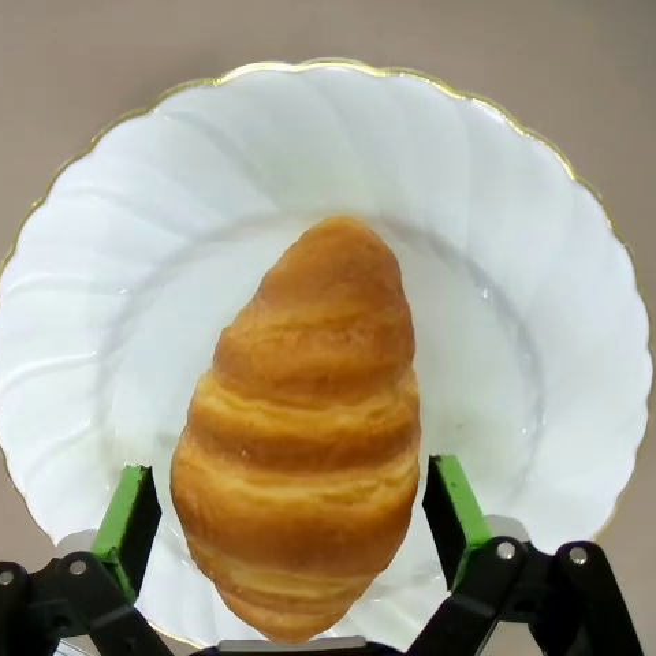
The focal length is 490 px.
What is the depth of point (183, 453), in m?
0.126
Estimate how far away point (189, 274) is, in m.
0.132
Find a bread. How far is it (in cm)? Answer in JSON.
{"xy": [306, 412], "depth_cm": 11.1}
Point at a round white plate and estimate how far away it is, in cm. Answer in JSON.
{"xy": [103, 274], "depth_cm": 13.4}
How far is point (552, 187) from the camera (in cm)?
10.8
